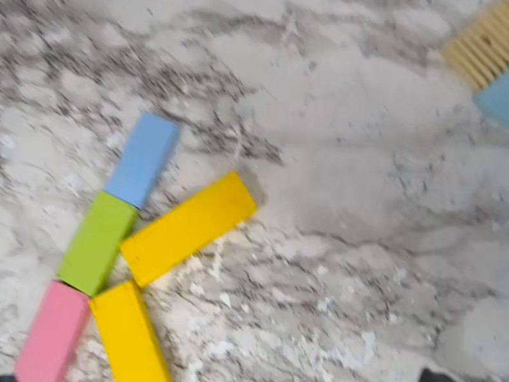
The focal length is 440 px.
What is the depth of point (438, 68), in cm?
31.7
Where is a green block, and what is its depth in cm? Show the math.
Position in the image: (91, 254)
Endpoints: (75, 233), (117, 253)
Apparent size = sqrt((117 - 75)**2 + (253 - 233)**2) = 47 px
Physical size ~ 3.1 cm
Depth = focal length * physical size / apparent size = 440 * 3.1 / 47 = 29.0 cm
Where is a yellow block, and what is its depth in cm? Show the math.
Position in the image: (130, 341)
Endpoints: (113, 377), (164, 360)
Apparent size = sqrt((164 - 113)**2 + (377 - 360)**2) = 54 px
Physical size ~ 3.3 cm
Depth = focal length * physical size / apparent size = 440 * 3.3 / 54 = 26.9 cm
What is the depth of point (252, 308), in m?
0.283
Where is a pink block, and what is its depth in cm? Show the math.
Position in the image: (61, 316)
Endpoints: (30, 330), (74, 348)
Apparent size = sqrt((74 - 30)**2 + (348 - 330)**2) = 48 px
Physical size ~ 3.1 cm
Depth = focal length * physical size / apparent size = 440 * 3.1 / 48 = 28.4 cm
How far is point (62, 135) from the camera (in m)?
0.329
